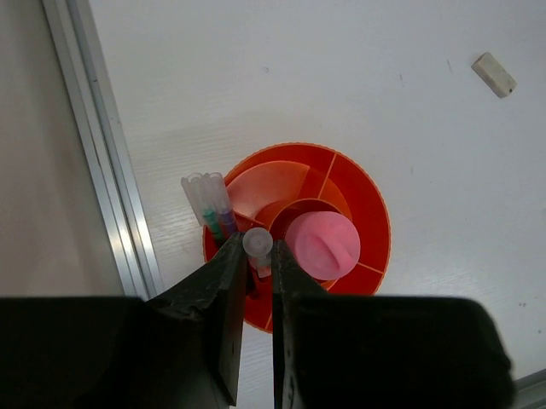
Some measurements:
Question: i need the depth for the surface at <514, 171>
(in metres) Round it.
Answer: 0.40m.

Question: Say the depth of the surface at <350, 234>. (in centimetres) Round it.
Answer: 20cm.

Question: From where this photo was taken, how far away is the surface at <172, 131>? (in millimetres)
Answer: 334mm.

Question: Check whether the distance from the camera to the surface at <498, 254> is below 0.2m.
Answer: No.

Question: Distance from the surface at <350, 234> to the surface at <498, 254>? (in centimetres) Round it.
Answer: 29cm.

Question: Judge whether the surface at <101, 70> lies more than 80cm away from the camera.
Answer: No.

